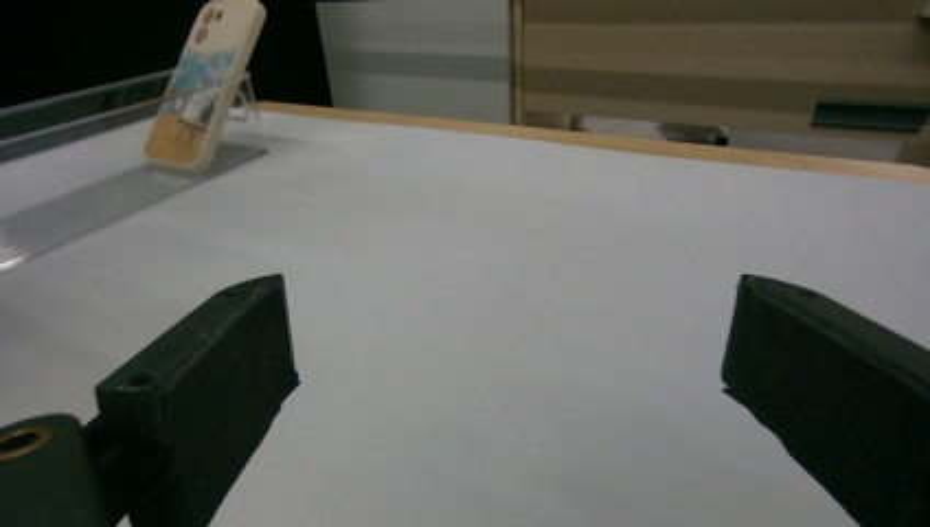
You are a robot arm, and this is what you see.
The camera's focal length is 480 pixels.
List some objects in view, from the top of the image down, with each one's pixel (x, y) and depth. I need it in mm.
- clear acrylic stand: [44, 128], 371 mm
- phone case: [185, 132], 399 mm

